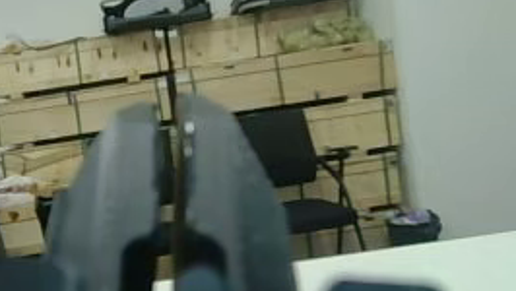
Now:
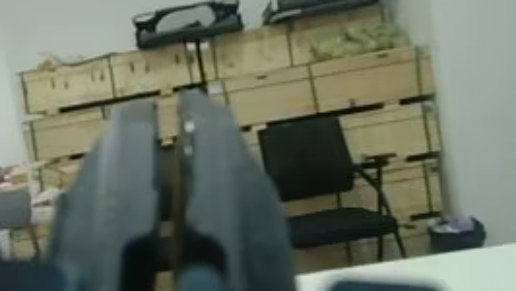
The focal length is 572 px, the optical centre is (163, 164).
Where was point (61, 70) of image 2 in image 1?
[26, 54]
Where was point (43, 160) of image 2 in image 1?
[6, 145]
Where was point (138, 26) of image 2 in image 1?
[106, 11]
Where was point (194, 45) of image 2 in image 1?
[163, 33]
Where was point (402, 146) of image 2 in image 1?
[364, 139]
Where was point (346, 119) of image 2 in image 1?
[310, 111]
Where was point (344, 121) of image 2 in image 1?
[308, 113]
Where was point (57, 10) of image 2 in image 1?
out of view
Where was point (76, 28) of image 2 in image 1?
[42, 11]
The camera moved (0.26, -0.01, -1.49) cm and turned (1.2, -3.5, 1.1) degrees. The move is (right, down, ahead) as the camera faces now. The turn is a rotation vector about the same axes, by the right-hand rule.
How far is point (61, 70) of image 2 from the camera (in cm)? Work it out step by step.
In image 1: (26, 54)
Lens distortion: small
With the camera's turn undone = (26, 54) rotated by (-1.2, 3.5, -1.1) degrees = (61, 70)
Disparity in x = 61 - 61 = 0 px, too small to triangulate
Depth by eye ~ 366.9 cm
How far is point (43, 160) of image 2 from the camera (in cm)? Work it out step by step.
In image 1: (6, 145)
Lens distortion: small
With the camera's turn undone = (6, 145) rotated by (-1.2, 3.5, -1.1) degrees = (43, 160)
Disparity in x = 43 - 43 = 0 px, too small to triangulate
Depth by eye ~ 369.7 cm
